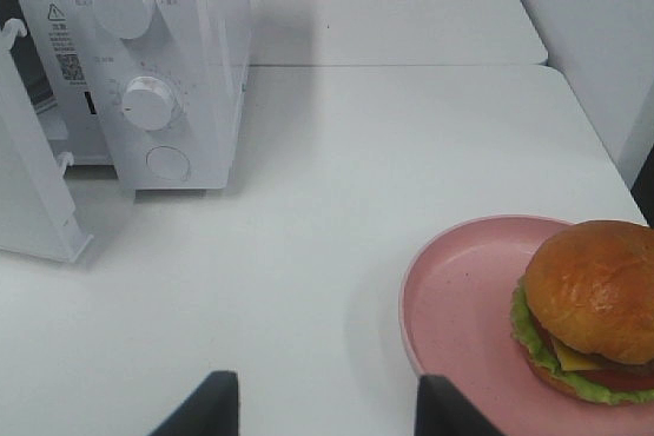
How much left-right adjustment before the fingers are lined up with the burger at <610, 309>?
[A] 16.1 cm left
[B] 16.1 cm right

B

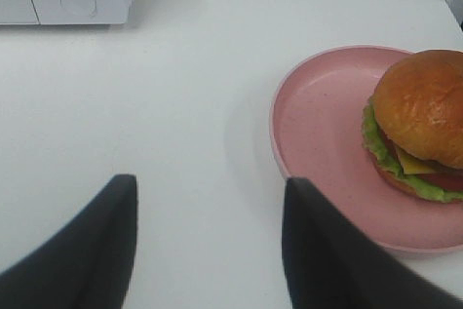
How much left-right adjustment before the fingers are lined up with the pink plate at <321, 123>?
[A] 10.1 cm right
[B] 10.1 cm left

A

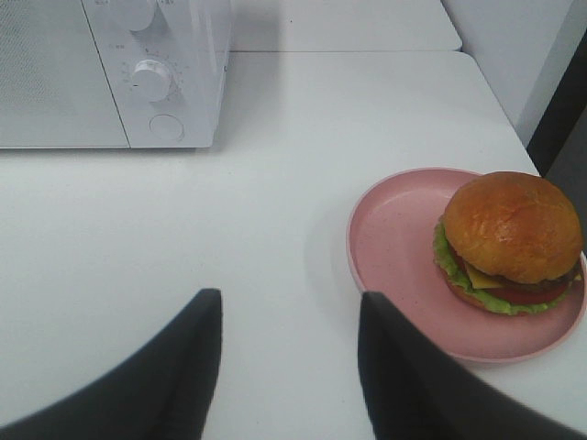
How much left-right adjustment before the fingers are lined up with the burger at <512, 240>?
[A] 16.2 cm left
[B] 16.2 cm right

B

